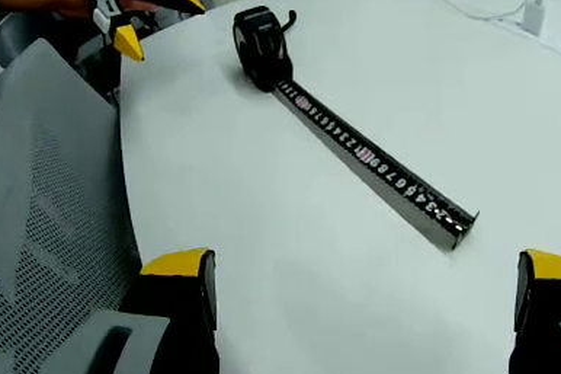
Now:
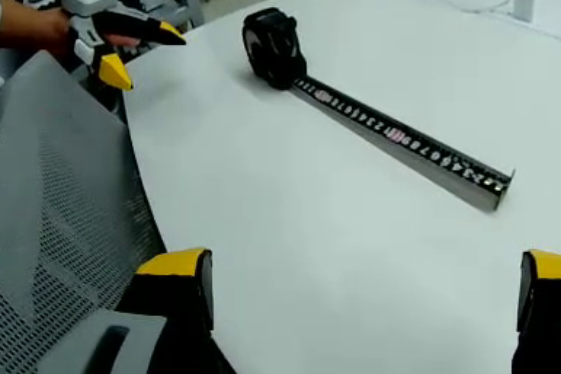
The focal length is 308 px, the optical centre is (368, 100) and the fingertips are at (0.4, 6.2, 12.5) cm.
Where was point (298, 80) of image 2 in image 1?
[282, 83]
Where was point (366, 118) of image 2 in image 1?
[340, 132]
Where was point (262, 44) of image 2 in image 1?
[247, 44]
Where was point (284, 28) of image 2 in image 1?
[269, 30]
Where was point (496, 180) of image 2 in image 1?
[458, 219]
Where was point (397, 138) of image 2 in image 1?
[366, 159]
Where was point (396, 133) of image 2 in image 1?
[366, 153]
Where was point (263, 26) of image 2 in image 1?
[250, 26]
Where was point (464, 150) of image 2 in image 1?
[430, 181]
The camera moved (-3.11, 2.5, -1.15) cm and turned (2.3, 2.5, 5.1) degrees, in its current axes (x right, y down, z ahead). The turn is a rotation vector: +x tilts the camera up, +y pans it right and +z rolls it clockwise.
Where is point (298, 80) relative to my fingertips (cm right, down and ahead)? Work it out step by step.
Match in image 1: (282, 83)
Lens distortion: small
Without the rotation = (282, 83) rotated by (-2.3, -2.5, -5.1) degrees = (267, 104)
Parallax in x = 267 - 298 = -31 px
Pixels from centre = 267 - 368 = -101 px
Depth = (focal length * move right - pixels from centre * move ahead) / parallax = (308 * (-3.11) - (-101) * (-1.15)) / (-31) = (-957.88 - 116.15) / (-31) = -1074.03 / (-31) = 34.6 cm
Right of the camera = (x - centre x) * depth / focal length = (298 - 368) * 34.6 / 308 = -7.9 cm
Down from the camera = (y - centre y) * depth / focal length = (80 - 100) * 34.6 / 308 = -2.2 cm
Offset = (right, down, depth) - fingertips = (-7.9, -2.2, 34.6) - (0.4, 6.2, 12.5) = (-8.3, -8.4, 22.1) cm
Is that point where the fingertips would close? no
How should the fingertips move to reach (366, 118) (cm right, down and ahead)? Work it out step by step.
Match in image 1: (340, 132)
Lens distortion: small
Without the rotation = (340, 132) rotated by (-2.3, -2.5, -5.1) degrees = (330, 148)
Parallax in x = 330 - 366 = -36 px
Pixels from centre = 330 - 368 = -38 px
Depth = (focal length * move right - pixels from centre * move ahead) / parallax = (308 * (-3.11) - (-38) * (-1.15)) / (-36) = (-957.88 - 43.7) / (-36) = -1001.58 / (-36) = 27.8 cm
Right of the camera = (x - centre x) * depth / focal length = (366 - 368) * 27.8 / 308 = -0.2 cm
Down from the camera = (y - centre y) * depth / focal length = (118 - 100) * 27.8 / 308 = 1.6 cm
Offset = (right, down, depth) - fingertips = (-0.2, 1.6, 27.8) - (0.4, 6.2, 12.5) = (-0.6, -4.6, 15.3) cm
Is that point where the fingertips would close? no
